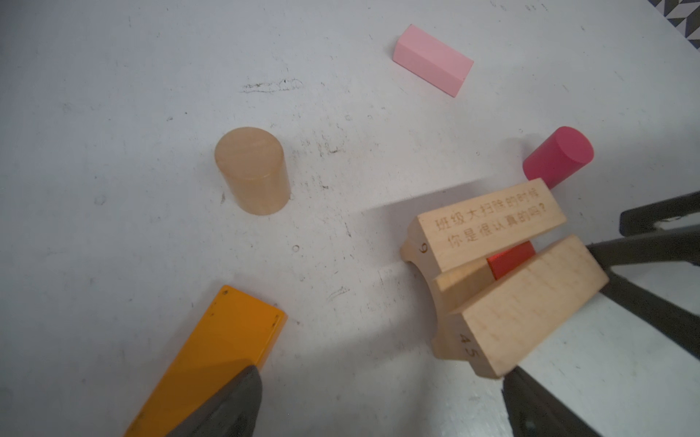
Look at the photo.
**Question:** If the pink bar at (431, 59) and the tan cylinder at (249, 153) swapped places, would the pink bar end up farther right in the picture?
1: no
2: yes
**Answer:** 1

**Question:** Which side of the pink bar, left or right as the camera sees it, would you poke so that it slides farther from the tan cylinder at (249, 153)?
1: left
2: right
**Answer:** 1

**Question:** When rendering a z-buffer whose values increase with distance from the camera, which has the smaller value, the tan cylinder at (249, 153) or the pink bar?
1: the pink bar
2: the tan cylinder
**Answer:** 2

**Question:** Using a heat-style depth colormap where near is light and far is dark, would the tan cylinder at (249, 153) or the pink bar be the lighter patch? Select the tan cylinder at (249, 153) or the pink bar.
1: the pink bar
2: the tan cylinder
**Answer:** 2

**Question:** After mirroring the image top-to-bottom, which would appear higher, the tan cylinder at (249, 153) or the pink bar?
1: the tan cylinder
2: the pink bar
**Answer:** 1

